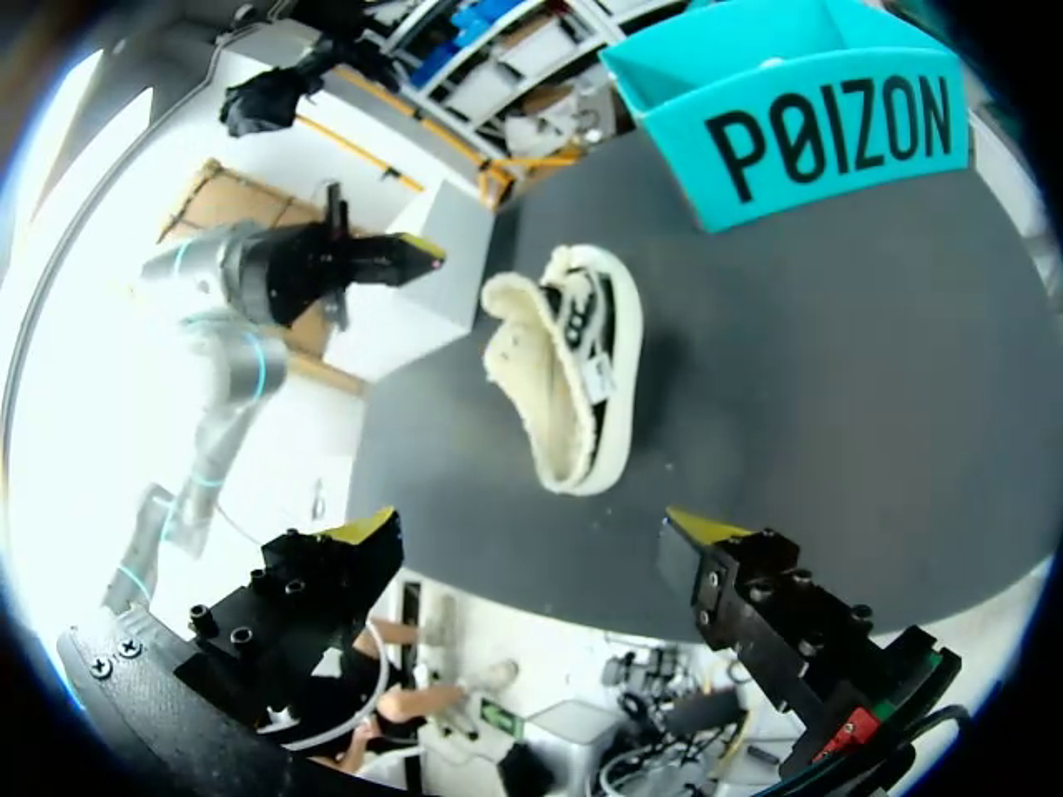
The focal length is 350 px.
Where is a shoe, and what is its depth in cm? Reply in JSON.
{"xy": [573, 366], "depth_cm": 26.4}
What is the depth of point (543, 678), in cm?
98.8
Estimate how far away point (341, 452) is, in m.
1.425
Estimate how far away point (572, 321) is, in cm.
28.3
